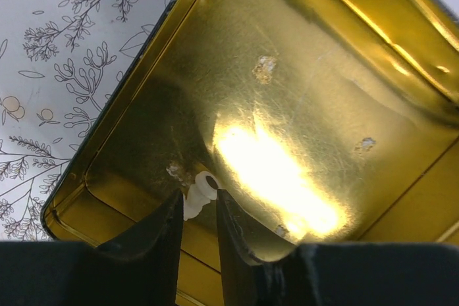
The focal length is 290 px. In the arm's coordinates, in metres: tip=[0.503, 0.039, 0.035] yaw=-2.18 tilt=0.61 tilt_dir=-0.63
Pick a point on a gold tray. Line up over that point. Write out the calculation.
Gold tray: at (305, 98)
Where the gripper would land: (200, 181)
Gap right in the image: about 0.059 m
Gap up in the image: about 0.048 m
Image right, in the arm's axes = (cos(yaw), sin(yaw)) = (cos(-2.18), sin(-2.18)) = (-0.572, -0.820)
Image up, in the arm's axes = (-sin(yaw), cos(yaw)) = (0.820, -0.572)
Move = gap right * image right + gap up * image up = 0.059 * (-0.572, -0.820) + 0.048 * (0.820, -0.572) = (0.006, -0.076) m
Target = tip + move = (0.503, 0.039) + (0.006, -0.076) = (0.509, -0.037) m
Length of the move = sqrt(0.006^2 + (-0.076)^2) = 0.076 m
Lined up before moving (within 0.02 m)? 0.076 >= 0.02, so no
